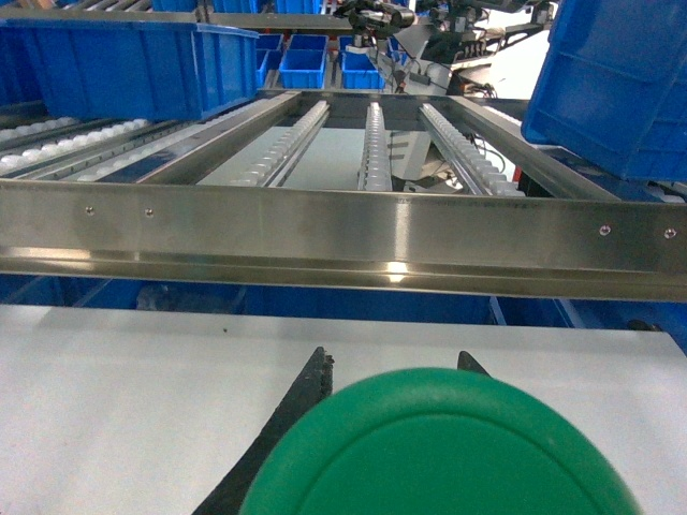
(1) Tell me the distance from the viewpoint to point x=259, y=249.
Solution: 38.9 cm
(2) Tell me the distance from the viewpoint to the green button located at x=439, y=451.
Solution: 6.6 cm
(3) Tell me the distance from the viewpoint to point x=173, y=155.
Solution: 49.3 cm
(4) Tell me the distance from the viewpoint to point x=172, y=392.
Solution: 40.5 cm
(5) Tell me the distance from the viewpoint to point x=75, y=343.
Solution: 45.2 cm
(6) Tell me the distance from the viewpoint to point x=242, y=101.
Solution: 104.1 cm
